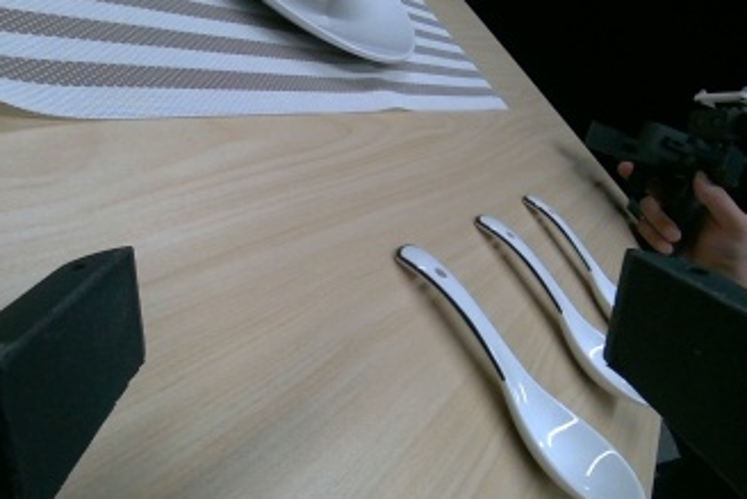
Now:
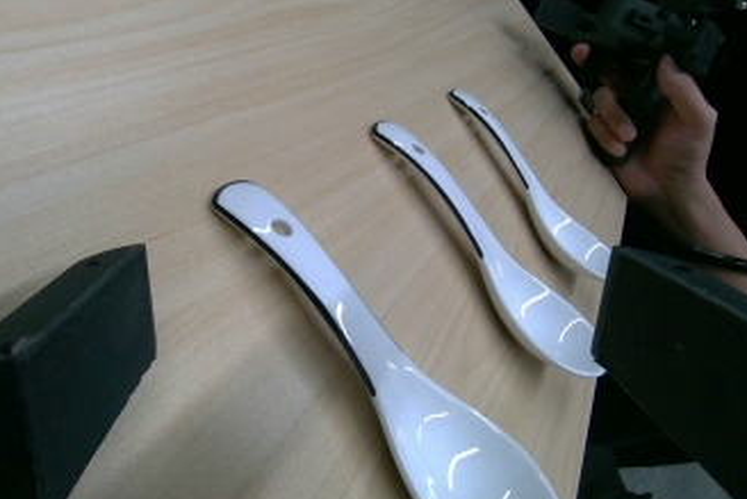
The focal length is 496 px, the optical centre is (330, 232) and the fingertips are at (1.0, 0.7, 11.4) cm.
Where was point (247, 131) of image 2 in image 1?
[406, 215]
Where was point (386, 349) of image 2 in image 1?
[507, 354]
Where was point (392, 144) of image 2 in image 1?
[491, 230]
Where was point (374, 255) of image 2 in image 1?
[489, 301]
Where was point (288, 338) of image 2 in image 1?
[445, 342]
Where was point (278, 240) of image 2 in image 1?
[440, 279]
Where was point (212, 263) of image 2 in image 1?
[400, 291]
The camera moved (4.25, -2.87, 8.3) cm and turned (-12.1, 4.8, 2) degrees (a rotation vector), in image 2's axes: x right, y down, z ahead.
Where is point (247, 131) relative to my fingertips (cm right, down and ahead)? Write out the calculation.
In image 1: (406, 215)
Lens distortion: small
Corrected for the turn = (406, 215) rotated by (12.1, -4.8, -2) degrees = (363, 106)
Shift in x = 363 − 247 = 116 px
Pixels from centre = 363 − 330 = 33 px
Depth = (focal length × move right − pixels from centre × move ahead) / shift = (496 × 4.25 − 33 × 8.3) / 116 = (2108 − 273.9) / 116 = 1834.1 / 116 = 15.8 cm
Right of the camera = (x − centre x) × depth / focal length = (247 − 330) × 15.8 / 496 = -2.6 cm
Down from the camera = (y − centre y) × depth / focal length = (131 − 232) × 15.8 / 496 = -3.2 cm
Offset = (right, down, depth) − fingertips = (-2.6, -3.2, 15.8) − (1.0, 0.7, 11.4) = (-3.6, -3.9, 4.4) cm
Between the fingers? no
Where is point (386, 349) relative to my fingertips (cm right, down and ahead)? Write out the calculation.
In image 1: (507, 354)
Lens distortion: small
Corrected for the turn = (507, 354) rotated by (12.1, -4.8, -2) degrees = (459, 240)
Shift in y = 240 − 349 = -109 px
Pixels from centre = 240 − 232 = 8 px
Depth = (focal length × move down − pixels from centre × move ahead) / shift = (496 × (-2.87) − 8 × 8.3) / (-109) = (-1423.52 − 66.4) / (-109) = -1489.92 / (-109) = 13.7 cm
Right of the camera = (x − centre x) × depth / focal length = (386 − 330) × 13.7 / 496 = 1.5 cm
Down from the camera = (y − centre y) × depth / focal length = (349 − 232) × 13.7 / 496 = 3.2 cm
Offset = (right, down, depth) − fingertips = (1.5, 3.2, 13.7) − (1.0, 0.7, 11.4) = (0.5, 2.5, 2.3) cm
Between the fingers? no
